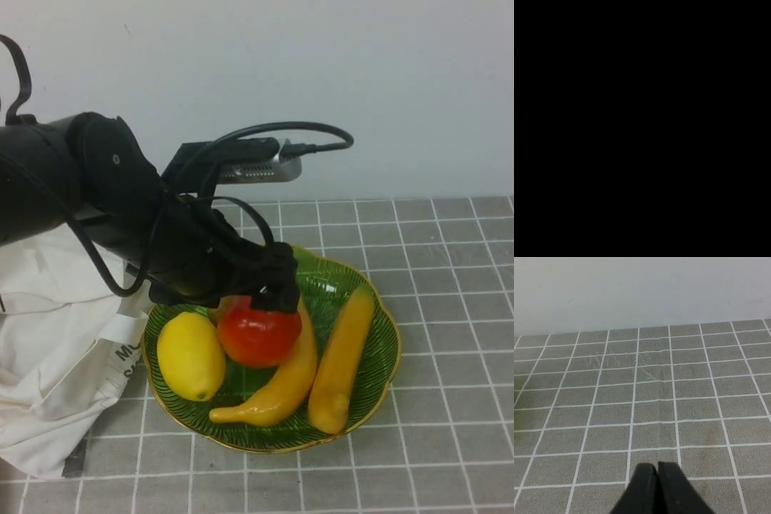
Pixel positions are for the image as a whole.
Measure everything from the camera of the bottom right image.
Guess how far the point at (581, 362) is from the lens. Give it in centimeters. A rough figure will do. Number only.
50
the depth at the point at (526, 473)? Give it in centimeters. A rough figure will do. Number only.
32
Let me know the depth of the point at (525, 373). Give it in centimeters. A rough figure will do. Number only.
49
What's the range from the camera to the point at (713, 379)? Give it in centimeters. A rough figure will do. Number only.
44
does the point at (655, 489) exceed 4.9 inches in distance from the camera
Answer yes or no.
no
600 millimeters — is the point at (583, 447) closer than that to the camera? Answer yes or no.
yes
